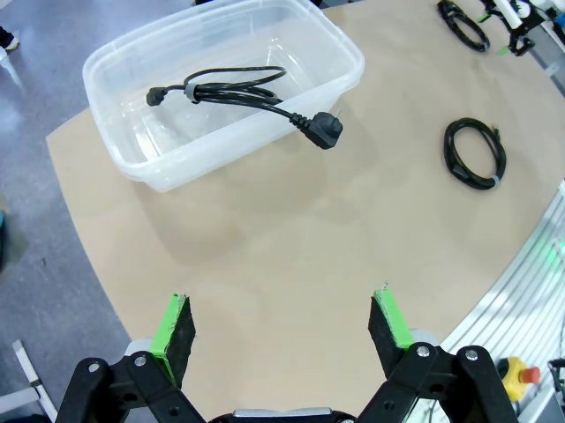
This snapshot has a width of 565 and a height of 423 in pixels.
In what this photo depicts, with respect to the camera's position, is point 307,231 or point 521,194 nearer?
point 307,231

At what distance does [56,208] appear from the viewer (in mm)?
1215

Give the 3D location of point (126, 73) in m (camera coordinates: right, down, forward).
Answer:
(-0.218, -0.202, 0.383)

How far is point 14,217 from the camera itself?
3.837ft

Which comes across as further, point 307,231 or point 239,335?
point 307,231

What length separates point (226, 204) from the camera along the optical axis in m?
0.41

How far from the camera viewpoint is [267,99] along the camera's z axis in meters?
0.32

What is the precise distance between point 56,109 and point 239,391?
171.9 centimetres

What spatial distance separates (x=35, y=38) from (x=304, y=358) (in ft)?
8.14

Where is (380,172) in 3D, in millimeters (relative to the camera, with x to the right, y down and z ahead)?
(147, -67, 459)

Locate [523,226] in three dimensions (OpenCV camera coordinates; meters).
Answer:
(0.451, 0.018, 0.476)

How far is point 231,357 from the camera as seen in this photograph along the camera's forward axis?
1.188 feet

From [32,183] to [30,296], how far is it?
0.55 metres

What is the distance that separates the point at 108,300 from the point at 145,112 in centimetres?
101.7

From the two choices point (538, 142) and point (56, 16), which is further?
point (56, 16)

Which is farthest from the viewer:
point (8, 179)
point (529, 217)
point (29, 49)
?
point (29, 49)

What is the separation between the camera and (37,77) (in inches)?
54.70

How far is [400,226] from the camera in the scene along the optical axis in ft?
1.44

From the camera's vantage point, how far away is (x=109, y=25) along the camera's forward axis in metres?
1.54

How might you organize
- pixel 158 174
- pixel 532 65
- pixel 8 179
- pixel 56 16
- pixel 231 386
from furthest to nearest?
pixel 56 16
pixel 8 179
pixel 532 65
pixel 231 386
pixel 158 174

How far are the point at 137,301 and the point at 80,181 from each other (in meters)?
0.19

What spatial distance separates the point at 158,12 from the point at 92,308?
1.72 m

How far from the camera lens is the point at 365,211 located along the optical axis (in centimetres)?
43.8
